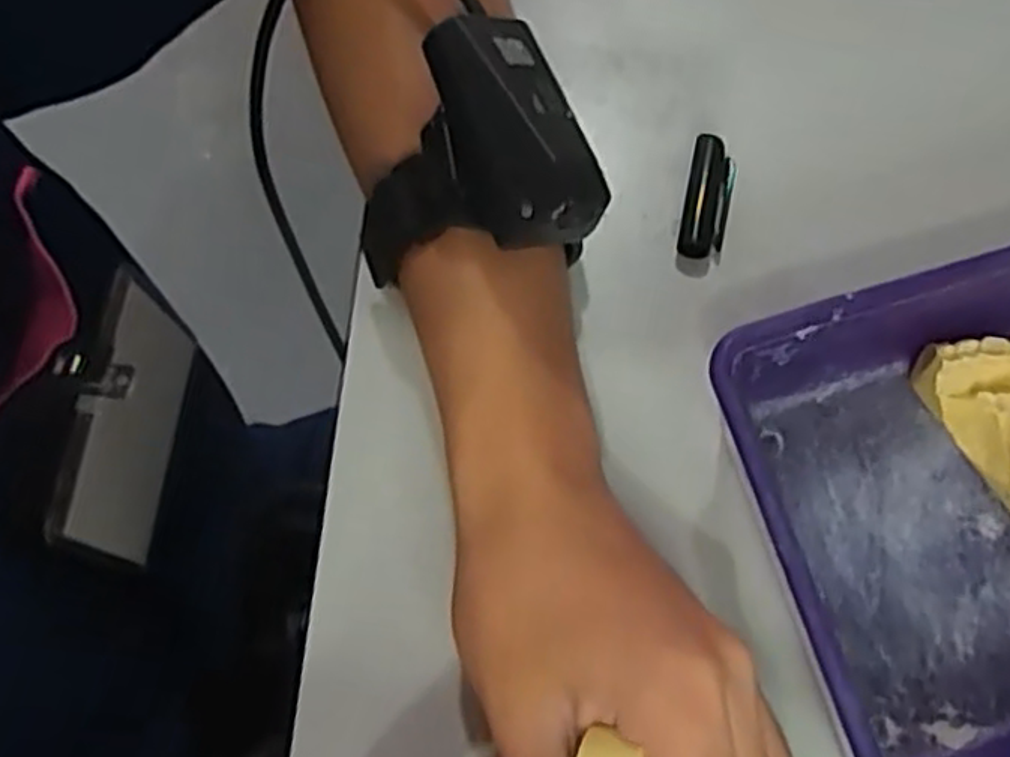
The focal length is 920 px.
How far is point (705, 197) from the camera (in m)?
0.35
